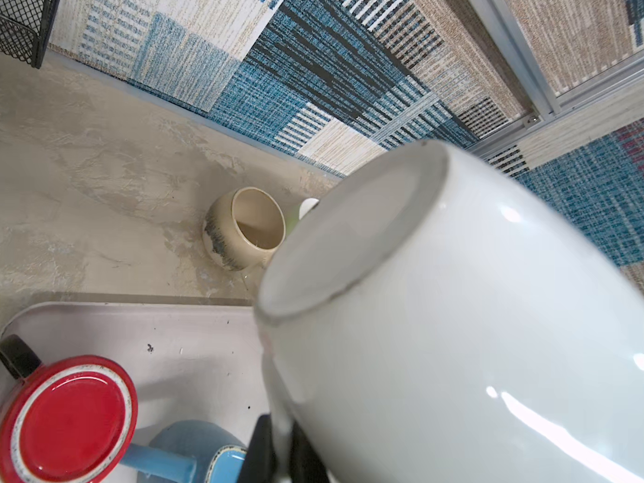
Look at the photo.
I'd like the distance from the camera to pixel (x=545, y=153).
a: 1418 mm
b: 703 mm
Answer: b
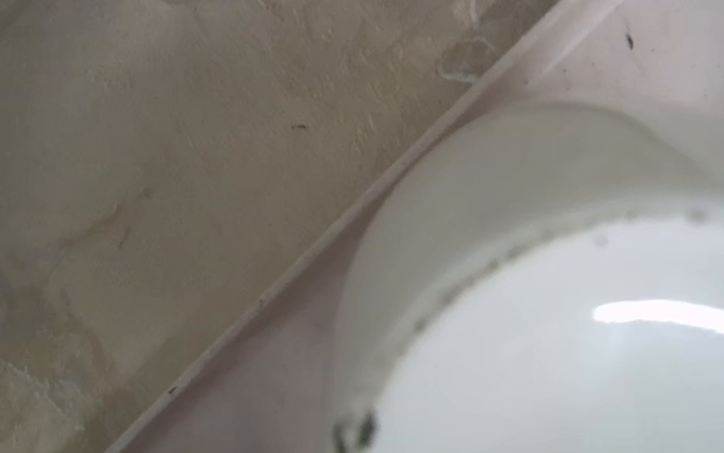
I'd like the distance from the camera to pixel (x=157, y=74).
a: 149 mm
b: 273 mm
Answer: a
